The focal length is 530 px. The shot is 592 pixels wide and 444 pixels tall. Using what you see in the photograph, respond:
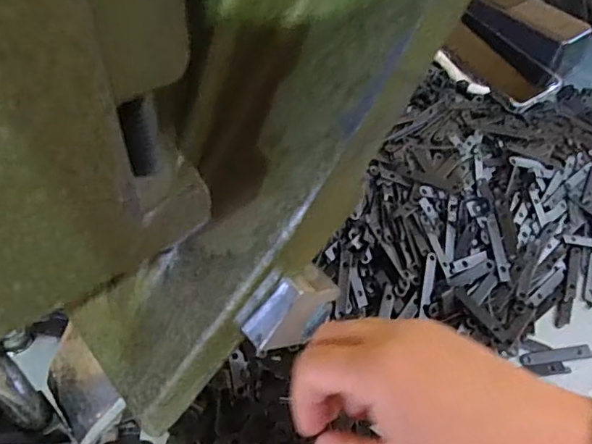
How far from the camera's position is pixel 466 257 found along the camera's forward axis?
0.387 meters

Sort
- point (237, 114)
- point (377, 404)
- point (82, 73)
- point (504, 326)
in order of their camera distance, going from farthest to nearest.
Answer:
point (504, 326) → point (377, 404) → point (237, 114) → point (82, 73)

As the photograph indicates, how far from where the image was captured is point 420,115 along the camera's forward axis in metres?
0.476

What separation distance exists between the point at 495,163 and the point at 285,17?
1.209 feet

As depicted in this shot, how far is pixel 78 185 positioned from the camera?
0.081m

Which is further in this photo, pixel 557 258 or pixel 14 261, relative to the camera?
pixel 557 258

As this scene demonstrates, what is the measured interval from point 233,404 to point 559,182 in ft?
1.052

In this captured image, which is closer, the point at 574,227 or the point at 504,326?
the point at 504,326

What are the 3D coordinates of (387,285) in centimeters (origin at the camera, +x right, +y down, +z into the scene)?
(6.3, 4.4, 36.7)

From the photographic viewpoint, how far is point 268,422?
11.99 inches

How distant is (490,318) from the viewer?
364mm

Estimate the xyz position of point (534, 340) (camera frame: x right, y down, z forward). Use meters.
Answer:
(0.163, 0.082, 0.361)

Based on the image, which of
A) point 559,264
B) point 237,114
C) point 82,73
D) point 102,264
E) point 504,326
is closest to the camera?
point 82,73

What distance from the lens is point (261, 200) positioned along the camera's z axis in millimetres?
127

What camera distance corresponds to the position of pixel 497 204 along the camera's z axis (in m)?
0.414

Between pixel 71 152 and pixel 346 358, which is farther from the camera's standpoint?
pixel 346 358

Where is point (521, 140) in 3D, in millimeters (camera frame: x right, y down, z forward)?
(199, -71, 475)

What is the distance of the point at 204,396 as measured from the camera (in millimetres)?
308

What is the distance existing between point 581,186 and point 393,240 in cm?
19.3

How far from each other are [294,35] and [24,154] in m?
0.069

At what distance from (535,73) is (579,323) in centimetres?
30.6

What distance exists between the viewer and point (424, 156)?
42.6 centimetres
